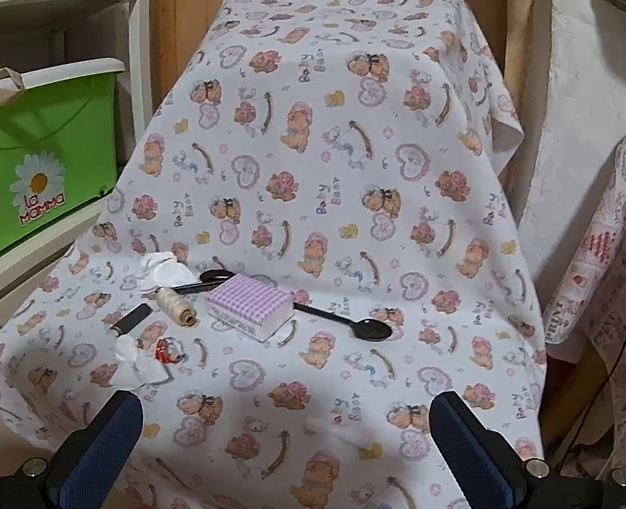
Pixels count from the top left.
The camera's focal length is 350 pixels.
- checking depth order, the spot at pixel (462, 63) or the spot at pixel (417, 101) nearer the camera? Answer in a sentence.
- Between the spot at pixel (462, 63) and the spot at pixel (417, 101), the one that comes first in depth is the spot at pixel (417, 101).
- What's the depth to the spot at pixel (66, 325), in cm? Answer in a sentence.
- Looking through the camera, the spot at pixel (66, 325) is about 30.5 centimeters away.
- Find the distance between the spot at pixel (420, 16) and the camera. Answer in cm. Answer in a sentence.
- The distance between the lens and the spot at pixel (420, 16) is 34.1 centimeters.
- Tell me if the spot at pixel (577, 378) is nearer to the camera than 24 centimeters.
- no
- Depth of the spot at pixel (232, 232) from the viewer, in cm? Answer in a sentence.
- The spot at pixel (232, 232) sits 37.6 centimeters from the camera.
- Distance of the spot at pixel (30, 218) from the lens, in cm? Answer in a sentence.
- In this image, the depth of the spot at pixel (30, 218) is roughly 43.2 centimeters.
